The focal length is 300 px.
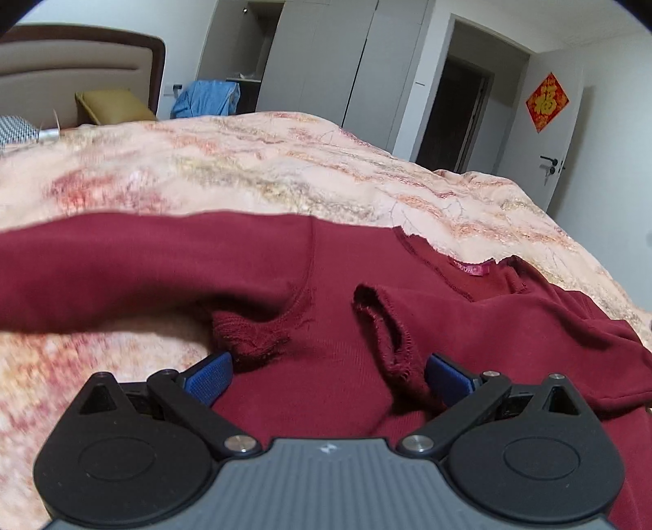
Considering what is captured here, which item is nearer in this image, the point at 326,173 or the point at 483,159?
the point at 326,173

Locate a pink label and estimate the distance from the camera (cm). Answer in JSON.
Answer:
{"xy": [472, 269], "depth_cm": 31.5}

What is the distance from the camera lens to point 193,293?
14.7 cm

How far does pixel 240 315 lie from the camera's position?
0.508 feet

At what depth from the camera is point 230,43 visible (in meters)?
2.183

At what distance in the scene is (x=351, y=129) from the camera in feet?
8.057

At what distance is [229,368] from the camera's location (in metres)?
0.134

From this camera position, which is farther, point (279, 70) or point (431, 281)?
point (279, 70)

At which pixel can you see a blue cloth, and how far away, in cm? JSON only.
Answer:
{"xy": [208, 98], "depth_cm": 197.8}

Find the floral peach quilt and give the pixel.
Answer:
(265,171)

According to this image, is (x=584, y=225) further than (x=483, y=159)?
No

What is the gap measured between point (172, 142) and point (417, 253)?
58.0 cm

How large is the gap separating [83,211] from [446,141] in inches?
176.50

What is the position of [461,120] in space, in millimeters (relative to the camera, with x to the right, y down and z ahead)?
(1894, -2326, 3606)

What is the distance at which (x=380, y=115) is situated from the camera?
2.364m

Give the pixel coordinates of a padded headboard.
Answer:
(61, 69)

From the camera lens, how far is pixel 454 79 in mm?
3284

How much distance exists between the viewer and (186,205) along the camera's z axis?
0.898 ft

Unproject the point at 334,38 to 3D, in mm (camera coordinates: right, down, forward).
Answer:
(44, -2173, 2053)

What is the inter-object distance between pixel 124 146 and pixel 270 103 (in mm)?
2407

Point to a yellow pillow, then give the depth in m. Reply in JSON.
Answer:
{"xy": [114, 106], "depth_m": 0.996}

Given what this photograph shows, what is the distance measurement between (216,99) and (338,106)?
106.4 centimetres

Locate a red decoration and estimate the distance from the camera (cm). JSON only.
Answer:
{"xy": [546, 102], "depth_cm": 163.7}
